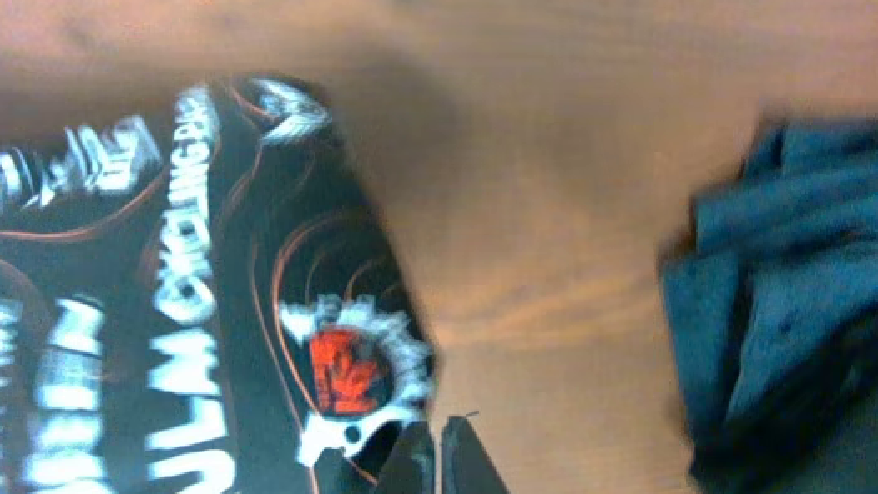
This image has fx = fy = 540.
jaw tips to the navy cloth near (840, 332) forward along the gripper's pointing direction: 0.199 meters.
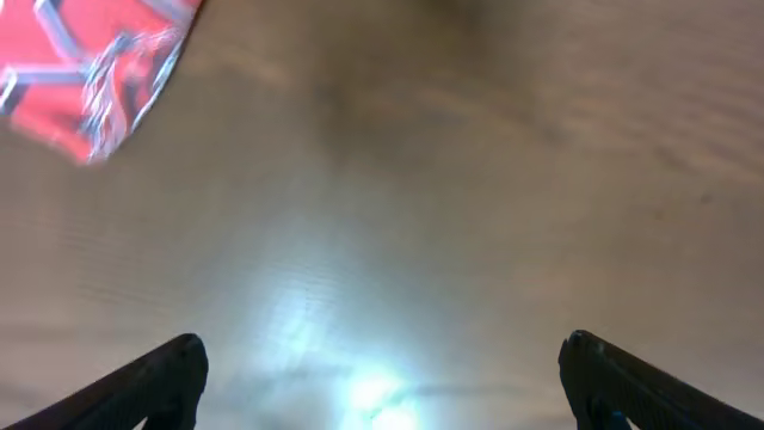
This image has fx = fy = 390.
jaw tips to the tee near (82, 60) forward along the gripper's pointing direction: 0.169 meters.
